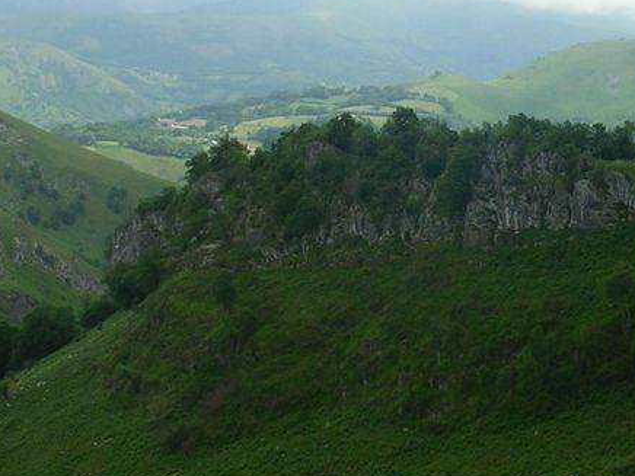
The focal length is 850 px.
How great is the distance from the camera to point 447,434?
79.2 meters

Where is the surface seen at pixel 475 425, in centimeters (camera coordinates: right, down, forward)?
(1471, 1716, 7850)

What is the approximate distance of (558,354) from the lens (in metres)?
78.5

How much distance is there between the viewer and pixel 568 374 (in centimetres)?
7675

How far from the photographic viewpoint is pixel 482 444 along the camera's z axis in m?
76.1

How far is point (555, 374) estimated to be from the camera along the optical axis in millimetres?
77320

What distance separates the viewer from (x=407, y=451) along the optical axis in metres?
79.2

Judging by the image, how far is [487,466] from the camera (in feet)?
240

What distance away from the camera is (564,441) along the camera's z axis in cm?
7133

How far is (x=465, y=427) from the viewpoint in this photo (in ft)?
259

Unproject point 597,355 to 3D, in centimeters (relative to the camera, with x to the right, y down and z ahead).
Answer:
(2577, 1080, 7648)
